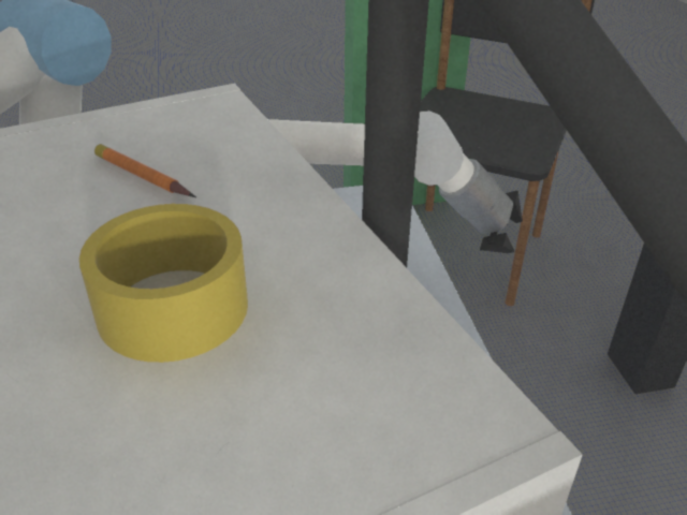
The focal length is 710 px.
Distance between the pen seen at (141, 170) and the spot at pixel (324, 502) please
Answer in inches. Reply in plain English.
The straight-line distance between the pen seen at (141, 170) and the spot at pixel (324, 502) is 12.9 in.
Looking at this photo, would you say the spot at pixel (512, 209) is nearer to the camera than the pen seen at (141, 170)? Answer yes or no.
No.
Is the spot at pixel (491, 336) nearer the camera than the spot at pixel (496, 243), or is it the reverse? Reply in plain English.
In the depth comparison of the spot at pixel (491, 336) and the spot at pixel (496, 243), the closer one is the spot at pixel (496, 243).
